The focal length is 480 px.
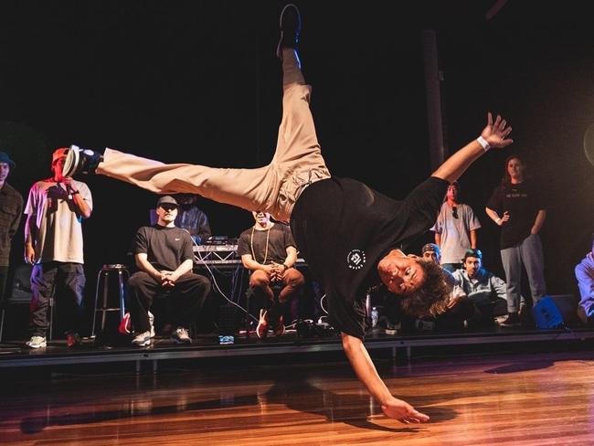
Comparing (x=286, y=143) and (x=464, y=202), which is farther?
(x=464, y=202)

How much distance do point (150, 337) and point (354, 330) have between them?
2.59 m

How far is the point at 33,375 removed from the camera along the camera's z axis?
164 inches

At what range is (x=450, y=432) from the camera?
208cm

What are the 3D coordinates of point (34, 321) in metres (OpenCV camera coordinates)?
(-2.28, 0.85, 4.21)

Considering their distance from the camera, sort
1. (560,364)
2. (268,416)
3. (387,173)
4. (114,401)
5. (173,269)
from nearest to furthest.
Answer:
(268,416) → (114,401) → (560,364) → (173,269) → (387,173)

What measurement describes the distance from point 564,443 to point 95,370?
378cm

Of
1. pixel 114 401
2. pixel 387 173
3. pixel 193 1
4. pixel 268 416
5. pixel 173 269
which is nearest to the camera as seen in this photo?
pixel 268 416

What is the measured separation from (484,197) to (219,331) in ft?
13.8

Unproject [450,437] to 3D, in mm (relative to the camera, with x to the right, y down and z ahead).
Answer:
(636, 890, 2012)

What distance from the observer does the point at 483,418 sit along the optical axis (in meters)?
2.30

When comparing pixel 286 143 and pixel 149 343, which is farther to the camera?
pixel 149 343

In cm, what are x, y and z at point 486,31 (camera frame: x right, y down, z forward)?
(261, -263, 666)

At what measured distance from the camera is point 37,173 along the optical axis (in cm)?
587

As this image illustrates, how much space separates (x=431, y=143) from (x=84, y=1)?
187 inches

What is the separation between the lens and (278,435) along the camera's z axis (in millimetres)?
2119

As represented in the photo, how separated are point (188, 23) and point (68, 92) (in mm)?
1704

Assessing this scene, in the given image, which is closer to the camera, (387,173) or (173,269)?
(173,269)

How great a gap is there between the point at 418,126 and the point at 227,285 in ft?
11.4

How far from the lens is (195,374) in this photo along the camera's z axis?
4020 mm

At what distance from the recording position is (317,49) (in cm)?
666

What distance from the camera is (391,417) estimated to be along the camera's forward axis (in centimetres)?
210

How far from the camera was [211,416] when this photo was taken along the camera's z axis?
2521mm
